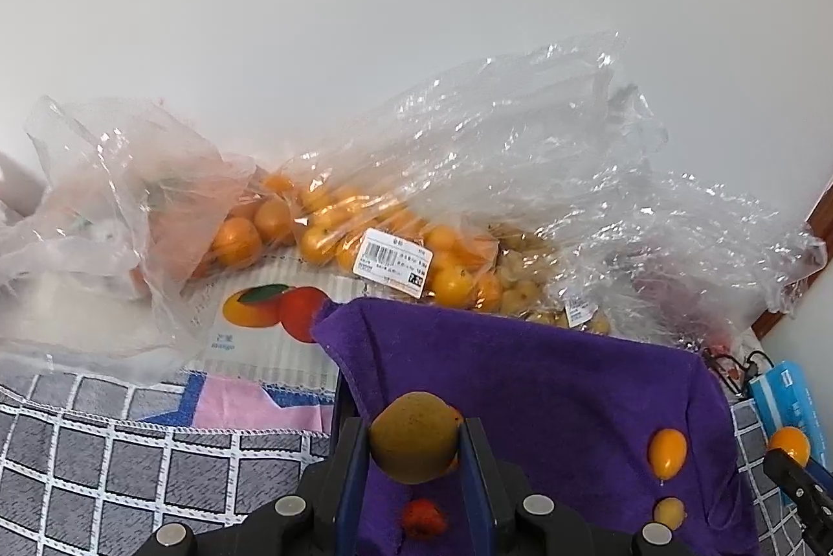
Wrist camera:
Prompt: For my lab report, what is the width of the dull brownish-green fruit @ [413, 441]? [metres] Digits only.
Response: 0.026

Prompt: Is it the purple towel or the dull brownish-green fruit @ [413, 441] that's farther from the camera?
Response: purple towel

